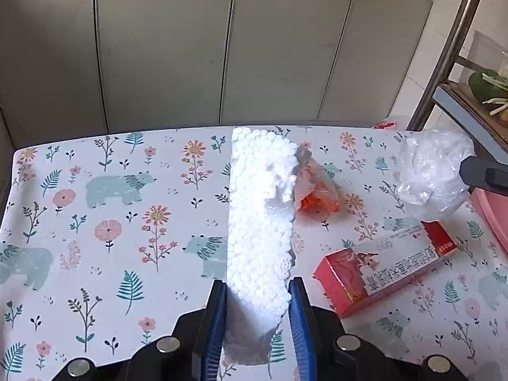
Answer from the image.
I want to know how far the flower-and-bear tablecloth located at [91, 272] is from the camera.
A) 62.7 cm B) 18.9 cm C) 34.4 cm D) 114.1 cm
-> B
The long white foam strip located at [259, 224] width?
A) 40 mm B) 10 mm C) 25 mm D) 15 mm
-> C
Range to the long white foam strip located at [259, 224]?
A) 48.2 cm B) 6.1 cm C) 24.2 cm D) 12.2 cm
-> D
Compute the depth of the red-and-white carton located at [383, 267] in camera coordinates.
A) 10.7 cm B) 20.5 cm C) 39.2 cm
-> B
